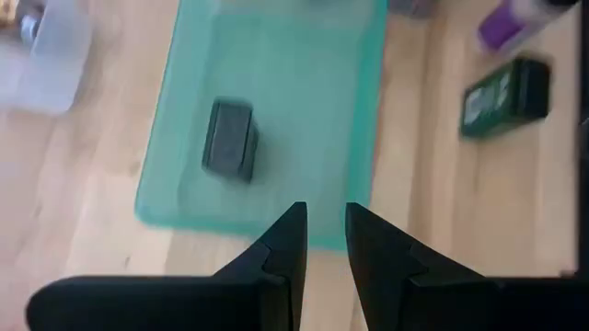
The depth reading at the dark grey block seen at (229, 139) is 22.7 cm.
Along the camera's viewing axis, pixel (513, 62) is 26.1 cm out.
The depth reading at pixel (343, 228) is 30.4 cm.
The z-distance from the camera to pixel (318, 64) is 33.0 cm.
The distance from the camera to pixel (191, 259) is 29.2 cm.
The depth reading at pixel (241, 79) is 32.2 cm.
